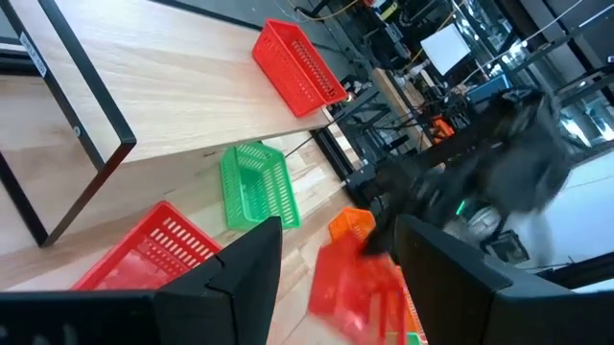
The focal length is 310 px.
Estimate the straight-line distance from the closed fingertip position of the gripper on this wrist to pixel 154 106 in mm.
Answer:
242

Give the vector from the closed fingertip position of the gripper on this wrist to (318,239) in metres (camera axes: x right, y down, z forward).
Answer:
(0.008, 0.106, 0.505)

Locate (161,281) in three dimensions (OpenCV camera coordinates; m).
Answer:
(-0.170, 0.121, 0.353)

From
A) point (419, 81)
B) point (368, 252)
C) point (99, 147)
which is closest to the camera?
point (99, 147)

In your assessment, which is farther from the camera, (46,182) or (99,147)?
(46,182)

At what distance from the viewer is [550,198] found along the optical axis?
302 millimetres

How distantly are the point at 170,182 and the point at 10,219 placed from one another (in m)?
0.171

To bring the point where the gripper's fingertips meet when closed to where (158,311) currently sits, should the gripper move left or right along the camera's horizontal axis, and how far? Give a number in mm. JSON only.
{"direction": "left", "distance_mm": 28}

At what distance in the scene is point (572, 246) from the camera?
3567mm

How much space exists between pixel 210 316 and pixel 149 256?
14.08 inches

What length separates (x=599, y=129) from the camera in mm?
3675

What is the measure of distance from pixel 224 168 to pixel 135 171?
133mm

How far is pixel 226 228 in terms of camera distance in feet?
1.512

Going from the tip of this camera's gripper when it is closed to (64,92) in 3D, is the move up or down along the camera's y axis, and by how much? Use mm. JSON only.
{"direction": "up", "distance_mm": 80}

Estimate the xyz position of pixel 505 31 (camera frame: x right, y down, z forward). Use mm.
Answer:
(2485, -1843, 3915)

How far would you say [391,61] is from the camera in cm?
392.0

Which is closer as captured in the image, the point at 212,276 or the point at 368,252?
the point at 212,276

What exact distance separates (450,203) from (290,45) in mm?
344

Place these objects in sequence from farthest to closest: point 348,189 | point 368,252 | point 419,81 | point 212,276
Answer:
1. point 419,81
2. point 348,189
3. point 368,252
4. point 212,276

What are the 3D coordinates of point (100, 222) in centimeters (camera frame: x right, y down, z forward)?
(-23.0, 5.2, 33.7)

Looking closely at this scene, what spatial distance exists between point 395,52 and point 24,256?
4.161 metres

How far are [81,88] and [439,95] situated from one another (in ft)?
6.780

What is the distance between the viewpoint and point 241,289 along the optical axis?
0.207 ft

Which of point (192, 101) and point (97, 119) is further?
point (192, 101)

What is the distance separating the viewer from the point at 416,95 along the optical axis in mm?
2344

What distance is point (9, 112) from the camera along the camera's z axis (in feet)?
1.067

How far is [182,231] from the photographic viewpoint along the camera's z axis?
0.359 metres
